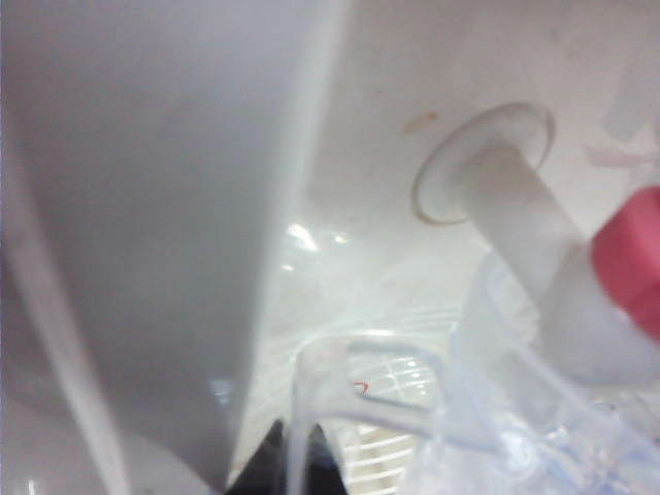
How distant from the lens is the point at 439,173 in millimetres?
97

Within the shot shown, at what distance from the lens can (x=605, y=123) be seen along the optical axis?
0.104m

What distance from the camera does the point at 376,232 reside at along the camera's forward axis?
10.5 cm

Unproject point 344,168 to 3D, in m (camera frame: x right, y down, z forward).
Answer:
(0.001, -0.015, 0.087)

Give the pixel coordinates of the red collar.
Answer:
(632,270)

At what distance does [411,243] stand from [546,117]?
3.9cm

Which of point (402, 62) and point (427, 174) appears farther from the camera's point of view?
point (427, 174)

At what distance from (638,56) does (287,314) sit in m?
0.084

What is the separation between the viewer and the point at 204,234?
0.066 metres

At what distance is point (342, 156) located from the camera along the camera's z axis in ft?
0.277

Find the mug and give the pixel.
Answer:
(537,423)

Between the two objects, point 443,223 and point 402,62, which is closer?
point 402,62

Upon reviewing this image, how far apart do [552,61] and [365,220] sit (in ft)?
0.149

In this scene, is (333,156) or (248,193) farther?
(333,156)

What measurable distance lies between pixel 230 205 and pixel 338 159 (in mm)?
28

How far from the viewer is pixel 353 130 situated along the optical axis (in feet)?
0.265

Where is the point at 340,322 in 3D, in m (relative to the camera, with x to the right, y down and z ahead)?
(0.000, 0.014, 0.092)

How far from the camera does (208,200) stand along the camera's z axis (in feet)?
0.205

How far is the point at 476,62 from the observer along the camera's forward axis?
0.257ft
